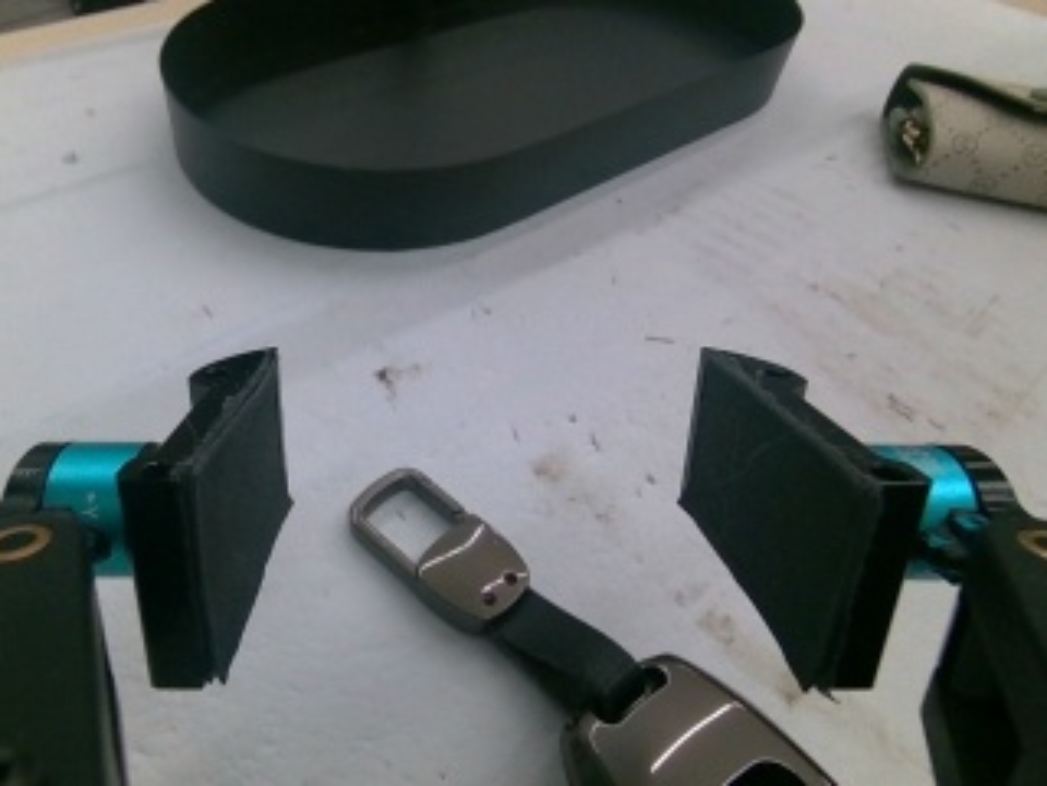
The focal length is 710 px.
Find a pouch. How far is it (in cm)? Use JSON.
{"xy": [996, 139], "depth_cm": 26.2}
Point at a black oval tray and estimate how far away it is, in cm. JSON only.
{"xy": [387, 122], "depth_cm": 28.5}
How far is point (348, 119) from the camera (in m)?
0.285
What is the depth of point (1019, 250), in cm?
25.5
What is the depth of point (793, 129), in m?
0.306
